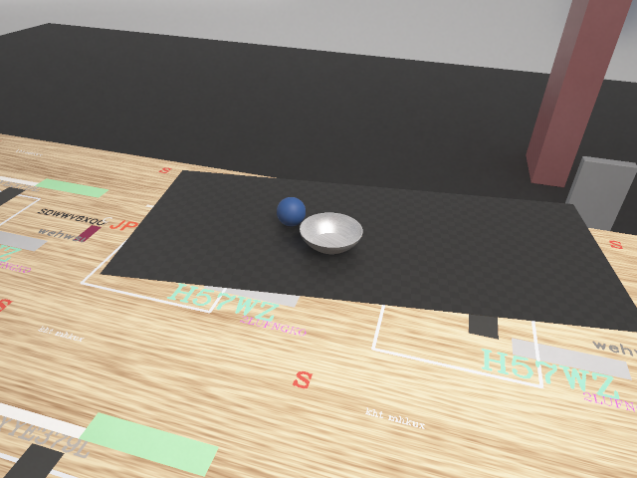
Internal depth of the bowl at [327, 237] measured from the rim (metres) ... 0.021
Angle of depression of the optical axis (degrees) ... 35
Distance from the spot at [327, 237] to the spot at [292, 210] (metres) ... 0.059
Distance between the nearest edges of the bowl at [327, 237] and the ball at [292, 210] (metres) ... 0.011
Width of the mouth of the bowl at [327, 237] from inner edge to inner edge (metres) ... 0.078
